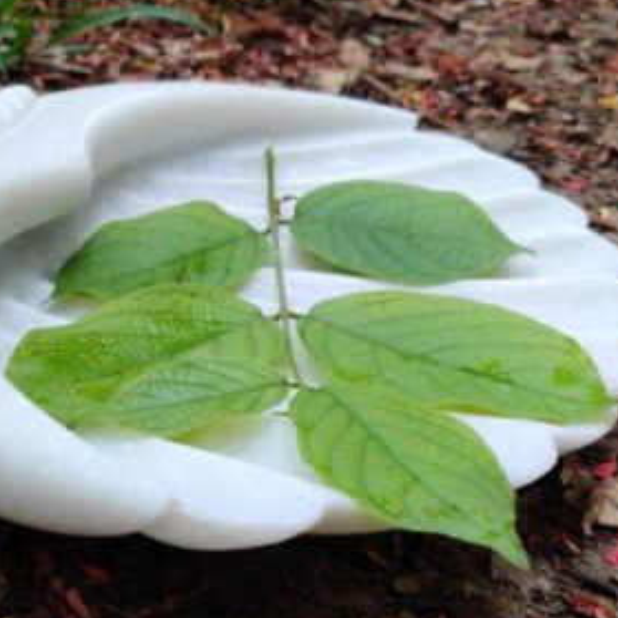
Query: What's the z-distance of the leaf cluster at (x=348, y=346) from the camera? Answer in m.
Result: Estimated at 0.59m.
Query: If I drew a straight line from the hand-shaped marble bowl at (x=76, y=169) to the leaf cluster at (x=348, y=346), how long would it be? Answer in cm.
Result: Somewhere around 11cm.
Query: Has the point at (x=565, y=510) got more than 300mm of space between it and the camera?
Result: yes
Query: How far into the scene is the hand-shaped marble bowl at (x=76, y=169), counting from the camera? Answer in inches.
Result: The depth is 25in.
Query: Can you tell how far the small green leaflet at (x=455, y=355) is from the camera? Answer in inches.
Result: Roughly 23in from the viewpoint.
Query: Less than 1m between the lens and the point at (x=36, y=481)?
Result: yes
